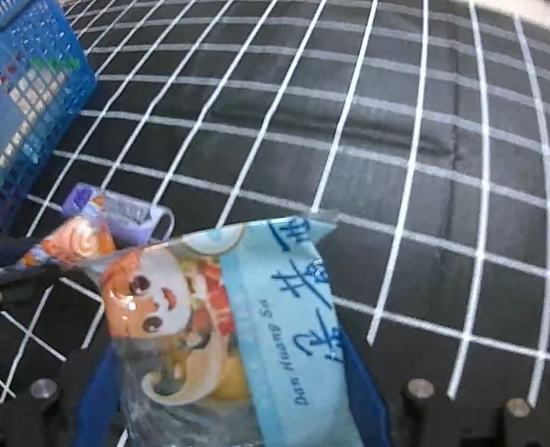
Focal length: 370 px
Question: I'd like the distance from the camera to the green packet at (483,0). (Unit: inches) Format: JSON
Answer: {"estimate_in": null}

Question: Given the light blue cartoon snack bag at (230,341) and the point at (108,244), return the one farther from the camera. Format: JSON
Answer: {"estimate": "point at (108,244)"}

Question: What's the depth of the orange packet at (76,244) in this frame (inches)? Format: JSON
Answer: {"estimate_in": 6.3}

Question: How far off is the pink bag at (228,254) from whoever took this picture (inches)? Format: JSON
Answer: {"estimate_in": null}

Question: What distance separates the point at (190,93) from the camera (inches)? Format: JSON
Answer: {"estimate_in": 10.9}

